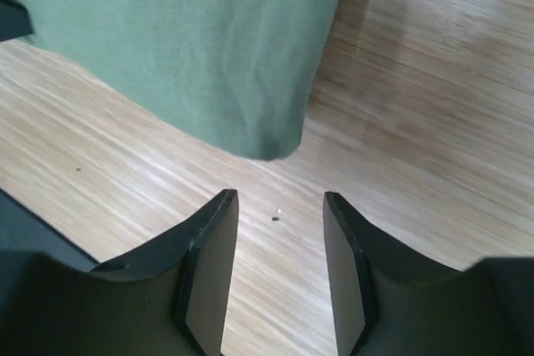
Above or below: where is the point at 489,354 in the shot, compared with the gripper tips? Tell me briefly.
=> In the shot, the point at 489,354 is below the gripper tips.
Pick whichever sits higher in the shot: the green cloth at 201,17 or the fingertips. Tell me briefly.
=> The green cloth at 201,17 is higher in the shot.
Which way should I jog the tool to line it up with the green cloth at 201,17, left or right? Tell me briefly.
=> Left, that's it.
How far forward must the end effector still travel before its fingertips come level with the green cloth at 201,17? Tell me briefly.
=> About 50 mm.
